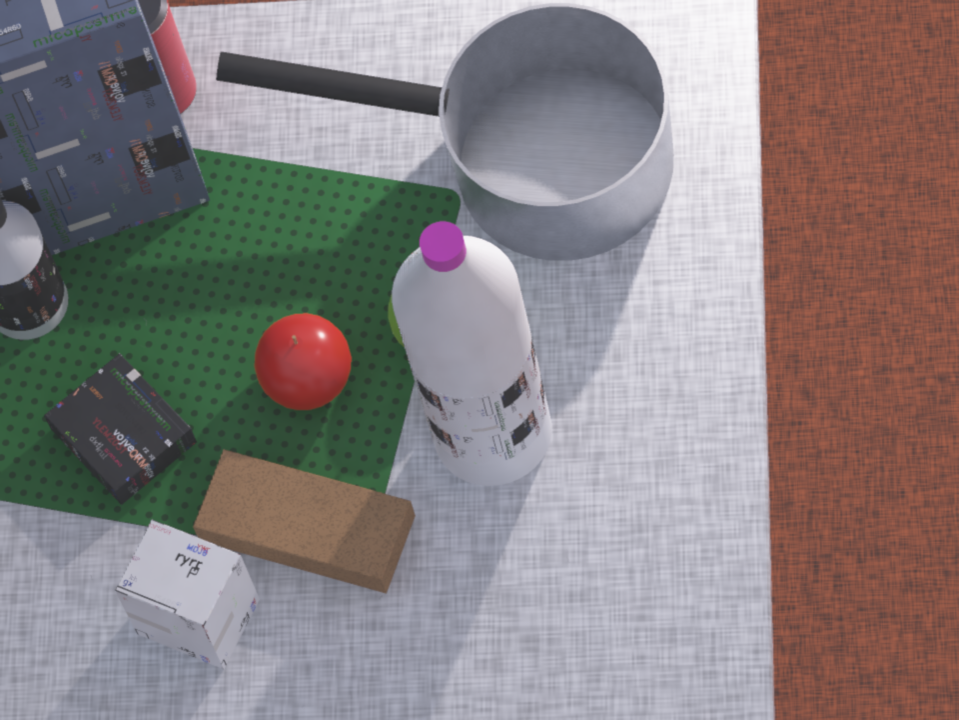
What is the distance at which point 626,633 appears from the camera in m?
2.988

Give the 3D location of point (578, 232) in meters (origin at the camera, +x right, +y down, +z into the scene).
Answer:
(0.073, -0.094, 3.078)

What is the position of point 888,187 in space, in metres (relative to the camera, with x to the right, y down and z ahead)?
(0.403, -0.170, 4.108)

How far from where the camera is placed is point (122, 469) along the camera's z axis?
3057mm

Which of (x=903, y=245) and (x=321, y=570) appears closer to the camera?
(x=321, y=570)

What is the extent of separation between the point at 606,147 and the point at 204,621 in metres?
0.500

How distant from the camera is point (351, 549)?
3007mm

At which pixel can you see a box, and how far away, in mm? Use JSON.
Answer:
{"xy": [120, 428], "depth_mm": 3071}

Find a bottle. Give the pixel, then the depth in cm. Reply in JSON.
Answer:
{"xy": [473, 356], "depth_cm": 285.1}

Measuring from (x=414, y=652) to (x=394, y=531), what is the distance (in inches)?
3.48

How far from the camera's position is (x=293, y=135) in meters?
3.192

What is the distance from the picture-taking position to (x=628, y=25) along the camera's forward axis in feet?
10.139

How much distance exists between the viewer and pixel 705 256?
3109 mm

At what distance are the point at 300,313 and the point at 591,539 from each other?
0.290 metres

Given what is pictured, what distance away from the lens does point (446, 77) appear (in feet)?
10.135

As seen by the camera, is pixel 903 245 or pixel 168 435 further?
pixel 903 245

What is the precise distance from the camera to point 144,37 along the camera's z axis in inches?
115.93

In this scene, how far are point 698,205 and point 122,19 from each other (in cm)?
48.0

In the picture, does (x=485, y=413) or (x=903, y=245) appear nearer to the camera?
(x=485, y=413)
